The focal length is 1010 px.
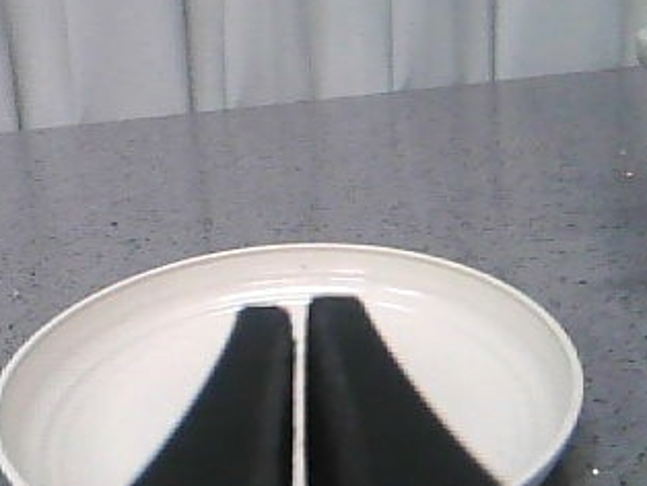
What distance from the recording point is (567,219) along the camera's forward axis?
53.4 centimetres

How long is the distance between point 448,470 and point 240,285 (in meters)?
0.359

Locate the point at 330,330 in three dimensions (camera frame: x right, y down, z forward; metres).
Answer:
(0.001, 0.009, 0.107)

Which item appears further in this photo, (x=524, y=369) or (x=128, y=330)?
(x=128, y=330)

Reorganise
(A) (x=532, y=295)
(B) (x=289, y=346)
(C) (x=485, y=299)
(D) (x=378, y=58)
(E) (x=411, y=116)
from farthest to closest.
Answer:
(D) (x=378, y=58) → (E) (x=411, y=116) → (A) (x=532, y=295) → (C) (x=485, y=299) → (B) (x=289, y=346)

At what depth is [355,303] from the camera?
0.114 meters

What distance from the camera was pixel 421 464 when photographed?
3.32 inches

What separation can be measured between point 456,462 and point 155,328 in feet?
1.112

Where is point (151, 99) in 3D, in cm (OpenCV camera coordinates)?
(-13.1, -10.9, 76.9)

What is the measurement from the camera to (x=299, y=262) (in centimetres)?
44.5

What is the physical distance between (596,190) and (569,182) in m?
0.021

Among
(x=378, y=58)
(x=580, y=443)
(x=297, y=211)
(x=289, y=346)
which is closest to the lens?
(x=289, y=346)

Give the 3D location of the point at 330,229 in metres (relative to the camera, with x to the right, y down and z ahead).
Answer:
(0.004, -0.007, 0.543)

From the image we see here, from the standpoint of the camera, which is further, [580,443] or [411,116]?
[411,116]

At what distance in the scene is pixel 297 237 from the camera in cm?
53.7

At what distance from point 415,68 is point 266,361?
711 mm

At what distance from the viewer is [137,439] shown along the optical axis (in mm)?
358

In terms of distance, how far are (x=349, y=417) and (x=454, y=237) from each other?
0.438m

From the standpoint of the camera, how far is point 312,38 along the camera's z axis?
783 mm

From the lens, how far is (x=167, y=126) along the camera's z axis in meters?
0.743

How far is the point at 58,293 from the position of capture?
490mm

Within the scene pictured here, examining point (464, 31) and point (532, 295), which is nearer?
point (532, 295)
